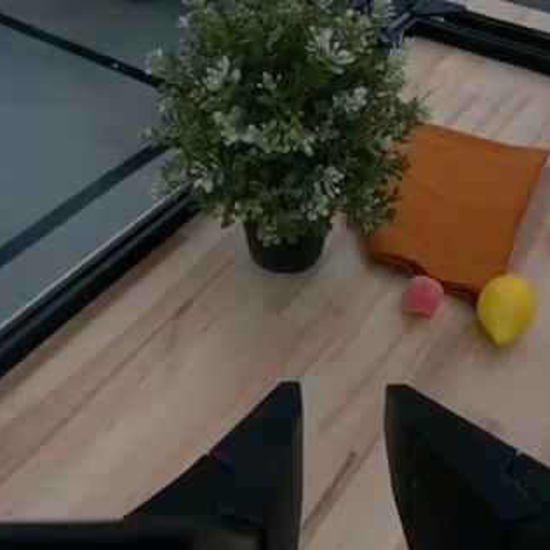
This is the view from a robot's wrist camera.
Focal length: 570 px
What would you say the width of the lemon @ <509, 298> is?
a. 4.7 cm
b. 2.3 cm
a. 4.7 cm
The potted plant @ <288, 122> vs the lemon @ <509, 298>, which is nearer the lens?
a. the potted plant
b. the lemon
a. the potted plant
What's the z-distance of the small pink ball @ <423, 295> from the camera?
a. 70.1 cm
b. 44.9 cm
b. 44.9 cm
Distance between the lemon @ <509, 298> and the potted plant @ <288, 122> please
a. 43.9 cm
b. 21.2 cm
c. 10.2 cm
b. 21.2 cm
